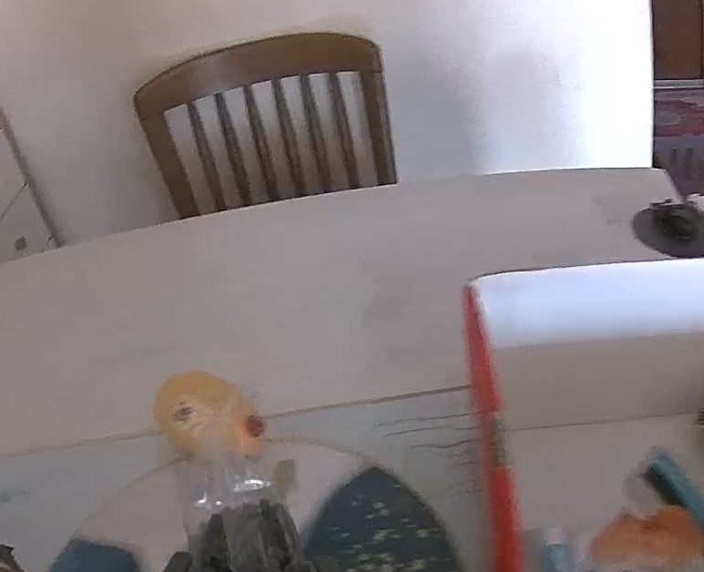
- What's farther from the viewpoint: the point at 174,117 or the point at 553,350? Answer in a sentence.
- As for the point at 174,117 and the point at 553,350, the farther away is the point at 174,117.
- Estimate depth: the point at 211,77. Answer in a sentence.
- Relative to the camera, the point at 211,77 sits at a depth of 118.4 centimeters.
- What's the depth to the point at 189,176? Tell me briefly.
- The depth of the point at 189,176 is 129.7 centimeters.
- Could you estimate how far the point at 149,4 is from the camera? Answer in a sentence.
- Measured from the camera, the point at 149,4 is 113.9 centimeters away.
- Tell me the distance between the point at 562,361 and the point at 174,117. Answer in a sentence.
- The segment joining the point at 562,361 and the point at 174,117 has a length of 104.7 centimeters.
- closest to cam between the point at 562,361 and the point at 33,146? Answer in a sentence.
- Of the two, the point at 562,361 and the point at 33,146, the one nearest the camera is the point at 562,361.
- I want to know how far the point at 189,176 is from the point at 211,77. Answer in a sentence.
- From the point at 189,176 to the point at 211,77 it is 21.2 centimeters.
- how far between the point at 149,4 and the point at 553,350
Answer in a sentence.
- The point at 149,4 and the point at 553,350 sit about 106.9 centimeters from each other.
